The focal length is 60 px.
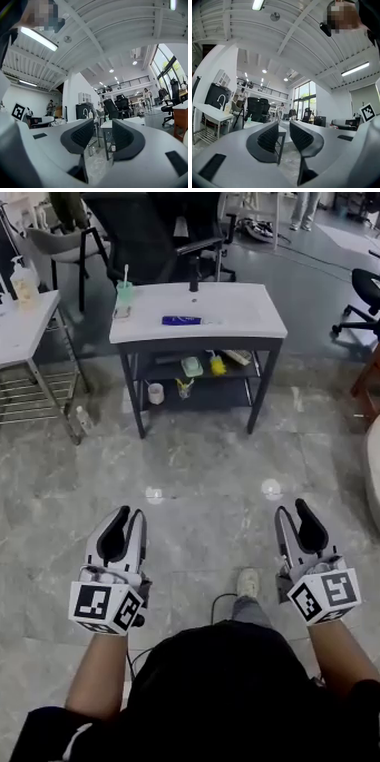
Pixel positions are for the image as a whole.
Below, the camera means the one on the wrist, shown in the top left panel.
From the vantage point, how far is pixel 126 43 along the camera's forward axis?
110.7cm

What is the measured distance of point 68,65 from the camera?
6.971ft

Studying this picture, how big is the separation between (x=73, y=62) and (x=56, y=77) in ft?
5.026

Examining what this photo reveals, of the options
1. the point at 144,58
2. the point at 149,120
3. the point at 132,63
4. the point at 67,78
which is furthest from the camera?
the point at 132,63

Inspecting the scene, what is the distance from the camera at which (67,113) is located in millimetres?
1888

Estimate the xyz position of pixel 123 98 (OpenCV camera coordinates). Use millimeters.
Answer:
(945, 144, 1649)

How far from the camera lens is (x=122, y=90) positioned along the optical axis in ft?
19.872

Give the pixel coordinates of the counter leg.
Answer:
(105, 145)

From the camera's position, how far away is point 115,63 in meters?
5.534

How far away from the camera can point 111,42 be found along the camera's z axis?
1.230 metres

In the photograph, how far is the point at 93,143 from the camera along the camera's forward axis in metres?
1.104

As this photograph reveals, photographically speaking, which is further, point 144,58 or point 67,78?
point 144,58

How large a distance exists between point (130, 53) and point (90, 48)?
4.974 meters

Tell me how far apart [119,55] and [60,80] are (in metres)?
5.689

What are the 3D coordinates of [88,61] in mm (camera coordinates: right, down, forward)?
(-230, -1162, 1837)

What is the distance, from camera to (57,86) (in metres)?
3.418

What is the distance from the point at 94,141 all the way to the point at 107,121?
708mm

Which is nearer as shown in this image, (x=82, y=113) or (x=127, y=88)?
(x=82, y=113)
